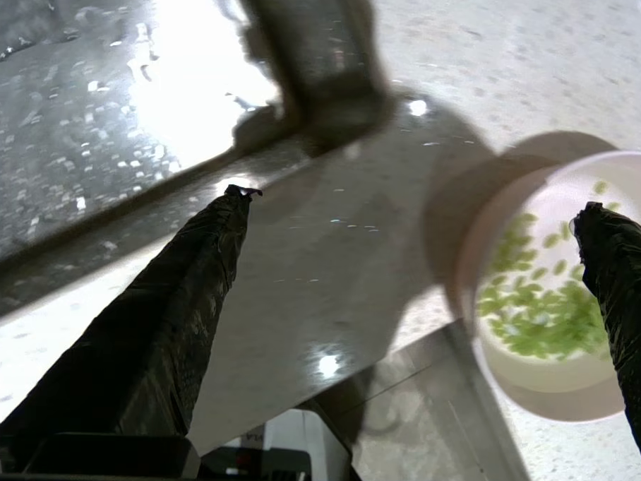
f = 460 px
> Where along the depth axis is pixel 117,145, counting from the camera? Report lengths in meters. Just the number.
0.387
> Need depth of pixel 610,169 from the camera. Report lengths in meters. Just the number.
0.192
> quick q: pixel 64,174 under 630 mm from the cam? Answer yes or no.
Yes
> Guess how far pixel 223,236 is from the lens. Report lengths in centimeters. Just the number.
11.7
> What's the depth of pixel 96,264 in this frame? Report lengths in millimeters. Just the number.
197
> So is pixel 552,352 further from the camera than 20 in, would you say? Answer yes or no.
No
